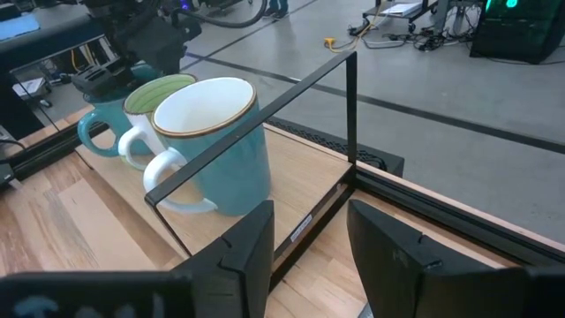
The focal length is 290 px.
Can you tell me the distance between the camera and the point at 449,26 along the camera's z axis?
105.00 inches

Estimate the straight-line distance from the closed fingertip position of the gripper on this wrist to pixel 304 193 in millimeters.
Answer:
206

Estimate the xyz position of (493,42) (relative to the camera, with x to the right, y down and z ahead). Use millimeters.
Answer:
(1611, -909, 2177)

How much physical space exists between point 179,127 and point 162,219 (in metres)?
0.096

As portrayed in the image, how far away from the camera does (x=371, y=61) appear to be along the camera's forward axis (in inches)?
99.28

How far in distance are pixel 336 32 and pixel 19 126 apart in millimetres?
3048

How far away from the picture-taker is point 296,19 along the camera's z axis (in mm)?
3691

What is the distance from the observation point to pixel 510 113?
1714 mm

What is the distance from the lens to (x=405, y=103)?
1.954m

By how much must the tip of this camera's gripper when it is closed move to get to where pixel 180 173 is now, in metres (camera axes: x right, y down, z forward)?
(-0.069, -0.011, 0.052)

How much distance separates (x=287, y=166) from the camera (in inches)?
13.85

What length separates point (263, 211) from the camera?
93 mm

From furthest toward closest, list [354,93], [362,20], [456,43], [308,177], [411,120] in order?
[362,20], [456,43], [411,120], [308,177], [354,93]

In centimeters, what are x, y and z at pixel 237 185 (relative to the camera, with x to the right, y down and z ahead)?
(-4.6, 2.4, 27.6)

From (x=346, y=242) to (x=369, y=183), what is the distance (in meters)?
0.080

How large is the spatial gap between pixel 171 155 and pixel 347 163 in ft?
0.649

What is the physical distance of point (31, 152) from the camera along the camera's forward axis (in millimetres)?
541

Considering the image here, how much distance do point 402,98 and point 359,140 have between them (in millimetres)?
562

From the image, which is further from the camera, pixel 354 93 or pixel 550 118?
pixel 550 118

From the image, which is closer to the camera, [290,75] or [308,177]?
[308,177]

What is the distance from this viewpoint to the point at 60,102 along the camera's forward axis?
9.907ft

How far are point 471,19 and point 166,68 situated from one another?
3.078m

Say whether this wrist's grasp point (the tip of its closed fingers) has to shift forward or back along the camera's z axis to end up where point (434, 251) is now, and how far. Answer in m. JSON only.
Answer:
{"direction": "back", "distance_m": 0.045}

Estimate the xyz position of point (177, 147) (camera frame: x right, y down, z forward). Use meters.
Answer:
(-0.089, -0.011, 0.238)

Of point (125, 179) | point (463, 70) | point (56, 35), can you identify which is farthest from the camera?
point (463, 70)

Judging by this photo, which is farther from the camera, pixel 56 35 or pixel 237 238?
pixel 56 35

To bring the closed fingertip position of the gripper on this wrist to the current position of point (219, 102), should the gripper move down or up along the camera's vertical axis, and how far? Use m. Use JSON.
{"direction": "up", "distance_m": 0.073}
